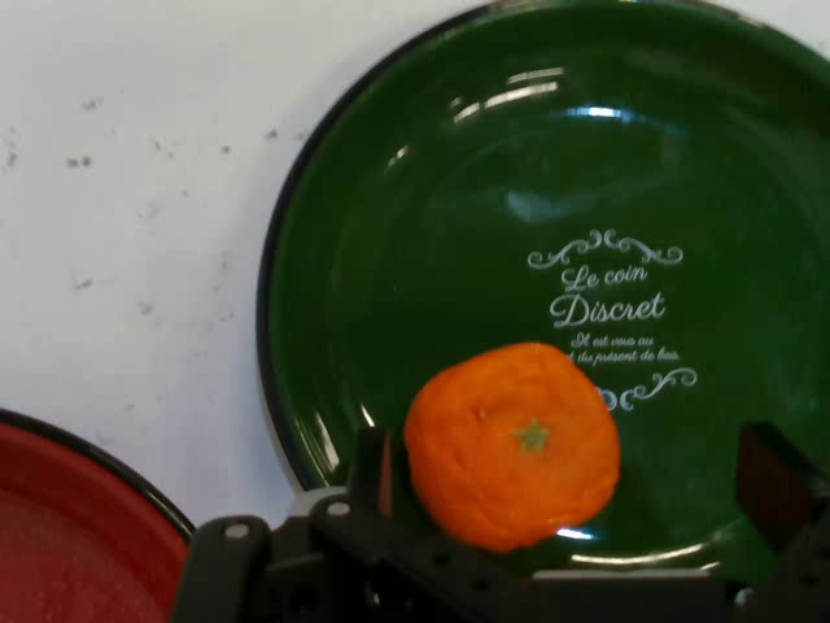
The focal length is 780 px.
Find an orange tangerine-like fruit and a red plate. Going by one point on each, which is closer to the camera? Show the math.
Orange tangerine-like fruit: pixel (514, 445), depth ≈ 21.4 cm
Red plate: pixel (66, 518), depth ≈ 24.2 cm
Depths: 21.4 < 24.2
Answer: orange tangerine-like fruit
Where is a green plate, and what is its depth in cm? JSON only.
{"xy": [389, 258], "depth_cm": 27.7}
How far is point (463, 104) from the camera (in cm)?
28.8
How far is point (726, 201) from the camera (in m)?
0.284
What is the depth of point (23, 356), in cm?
27.4
